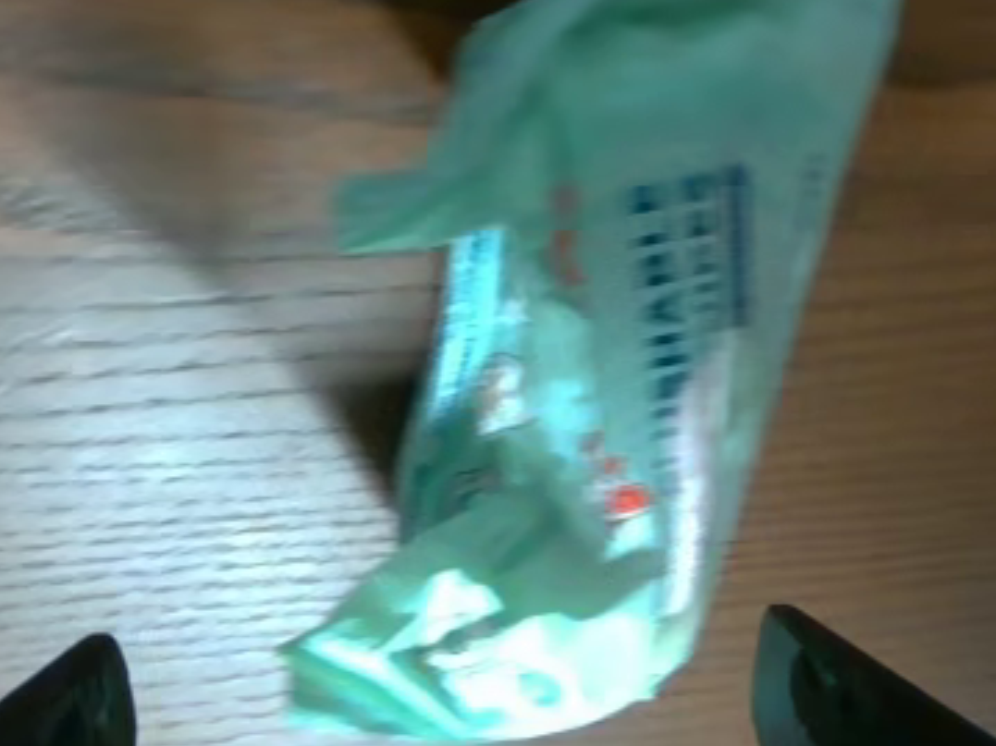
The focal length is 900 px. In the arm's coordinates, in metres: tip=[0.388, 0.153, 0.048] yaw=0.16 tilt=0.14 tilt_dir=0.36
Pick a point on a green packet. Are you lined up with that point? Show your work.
Green packet: at (622, 184)
Spot straight below the gripper: (390, 551)
Gap right in the picture ≈ 0.021 m
Gap up in the picture ≈ 0.051 m
Picture right, in the arm's axes = (cos(yaw), sin(yaw)) = (cos(0.16), sin(0.16)) = (0.987, 0.159)
Picture up, in the arm's axes = (-sin(yaw), cos(yaw)) = (-0.159, 0.987)
Move = gap right × picture right + gap up × picture up = 0.021 × (0.987, 0.159) + 0.051 × (-0.159, 0.987) = (0.013, 0.054) m
Goal = tip + move = (0.388, 0.153) + (0.013, 0.054) = (0.401, 0.207) m
Length of the move = √(0.013² + 0.054²) = 0.056 m
Lined up (within 0.02 m)? 0.056 ≥ 0.02, so no
